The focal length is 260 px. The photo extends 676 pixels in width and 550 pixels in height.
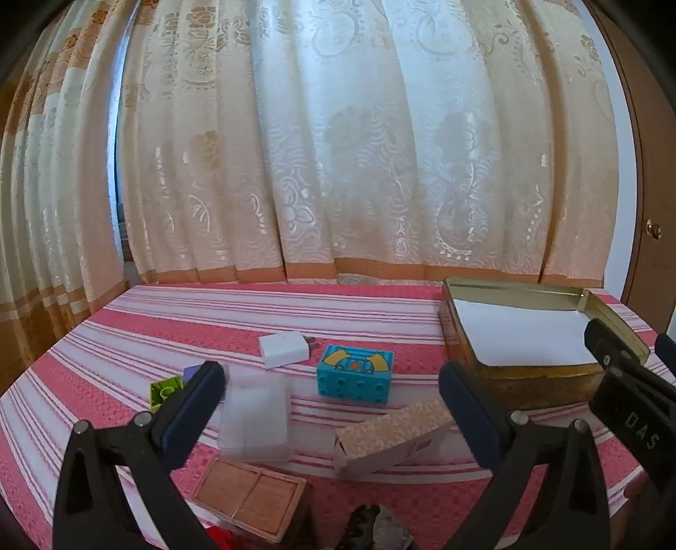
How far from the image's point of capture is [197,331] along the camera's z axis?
321 mm

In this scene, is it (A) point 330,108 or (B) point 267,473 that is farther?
(A) point 330,108

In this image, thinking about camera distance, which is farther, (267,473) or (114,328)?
(114,328)

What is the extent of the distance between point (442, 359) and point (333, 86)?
0.433 m

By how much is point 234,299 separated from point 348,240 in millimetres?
220

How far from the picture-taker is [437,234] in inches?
16.04

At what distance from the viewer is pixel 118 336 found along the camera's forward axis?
299mm

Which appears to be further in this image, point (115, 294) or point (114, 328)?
point (115, 294)

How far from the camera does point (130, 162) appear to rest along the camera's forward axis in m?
0.380

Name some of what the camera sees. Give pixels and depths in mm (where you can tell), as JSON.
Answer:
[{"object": "patterned cardboard box", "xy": [391, 438], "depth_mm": 133}, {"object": "cream curtain", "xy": [338, 148], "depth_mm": 381}, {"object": "blue toy block", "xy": [356, 375], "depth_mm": 202}, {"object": "clear plastic case", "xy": [257, 417]}, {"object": "wooden box", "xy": [249, 499], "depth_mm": 106}, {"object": "white charger", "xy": [284, 348], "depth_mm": 255}]

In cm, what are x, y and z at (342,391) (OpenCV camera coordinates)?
(1.0, 8.8, 21.1)

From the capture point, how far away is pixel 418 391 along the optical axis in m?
0.217

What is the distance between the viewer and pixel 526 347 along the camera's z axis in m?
0.242

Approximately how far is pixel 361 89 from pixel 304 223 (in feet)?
0.792

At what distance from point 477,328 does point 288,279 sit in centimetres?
32.3

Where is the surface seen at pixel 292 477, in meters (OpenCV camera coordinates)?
(-0.021, 0.103, 0.113)

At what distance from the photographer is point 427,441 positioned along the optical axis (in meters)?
0.141

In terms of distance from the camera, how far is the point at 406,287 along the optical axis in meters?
0.430
